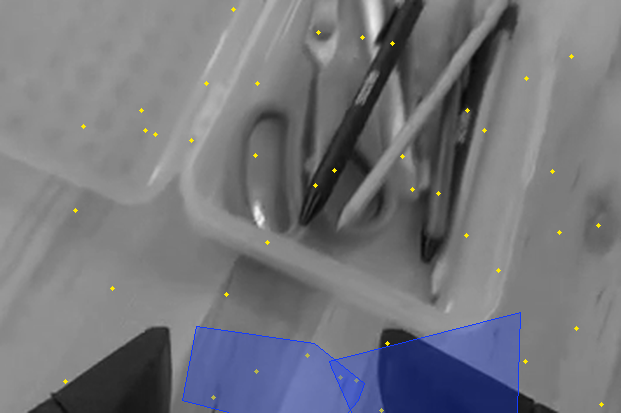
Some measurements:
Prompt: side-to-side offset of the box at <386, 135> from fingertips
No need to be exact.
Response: right by 2 inches

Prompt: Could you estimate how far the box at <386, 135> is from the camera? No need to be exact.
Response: 10 inches

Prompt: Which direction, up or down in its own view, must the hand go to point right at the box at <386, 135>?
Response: up

